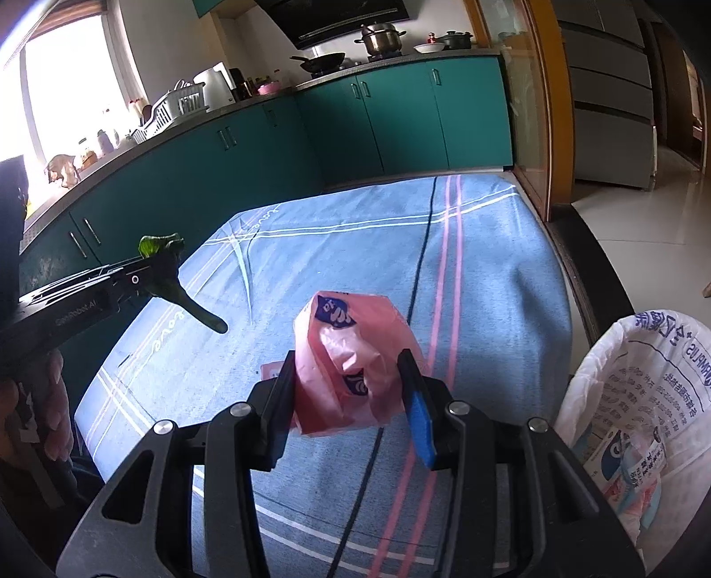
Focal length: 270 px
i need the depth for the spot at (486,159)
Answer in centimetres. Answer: The spot at (486,159) sits about 140.6 cm away.
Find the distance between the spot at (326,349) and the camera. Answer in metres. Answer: 0.093 m from the camera.
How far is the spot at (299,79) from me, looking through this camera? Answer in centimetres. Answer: Roughly 165.1 cm.
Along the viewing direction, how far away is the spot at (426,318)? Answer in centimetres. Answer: The spot at (426,318) sits about 19.6 cm away.
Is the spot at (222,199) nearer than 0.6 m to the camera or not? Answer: no
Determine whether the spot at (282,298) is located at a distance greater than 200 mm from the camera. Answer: yes
